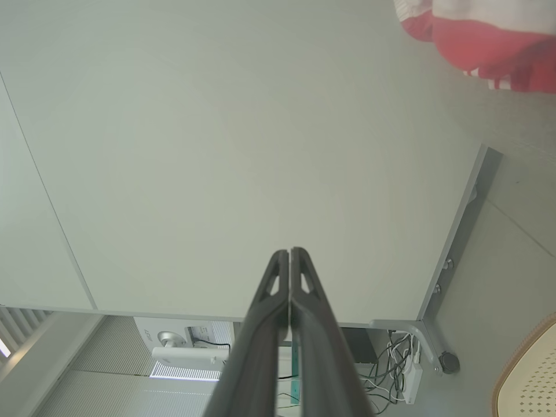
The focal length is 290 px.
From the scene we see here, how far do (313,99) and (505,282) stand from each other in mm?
617

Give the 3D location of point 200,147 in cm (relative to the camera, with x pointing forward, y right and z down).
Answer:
(72.5, -19.6, -15.2)

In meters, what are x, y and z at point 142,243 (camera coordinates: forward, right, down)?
(0.867, -0.405, 0.105)

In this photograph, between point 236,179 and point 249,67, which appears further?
point 236,179

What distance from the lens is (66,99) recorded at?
2.240 ft

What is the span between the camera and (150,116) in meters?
0.695

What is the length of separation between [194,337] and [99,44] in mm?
1187

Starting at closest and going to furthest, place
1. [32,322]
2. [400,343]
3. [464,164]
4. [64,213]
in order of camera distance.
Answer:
[464,164] → [64,213] → [400,343] → [32,322]

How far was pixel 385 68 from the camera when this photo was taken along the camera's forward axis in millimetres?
620

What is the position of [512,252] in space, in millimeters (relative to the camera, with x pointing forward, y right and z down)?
(626, 533, 100)

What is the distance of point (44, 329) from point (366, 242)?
1.969m

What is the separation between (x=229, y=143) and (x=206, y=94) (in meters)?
0.123

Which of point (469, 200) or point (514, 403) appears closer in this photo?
point (514, 403)

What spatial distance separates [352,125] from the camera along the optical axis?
68.1cm

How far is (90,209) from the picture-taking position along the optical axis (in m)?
0.819

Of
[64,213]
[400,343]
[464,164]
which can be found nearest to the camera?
[464,164]

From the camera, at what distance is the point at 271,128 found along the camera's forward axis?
69.3 cm

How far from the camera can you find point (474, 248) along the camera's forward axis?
77.0 cm

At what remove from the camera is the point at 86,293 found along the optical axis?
3.200 feet

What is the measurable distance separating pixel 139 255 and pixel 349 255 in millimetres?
639

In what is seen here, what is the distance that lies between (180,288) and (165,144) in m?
0.474

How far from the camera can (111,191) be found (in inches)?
31.12

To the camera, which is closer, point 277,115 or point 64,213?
point 277,115
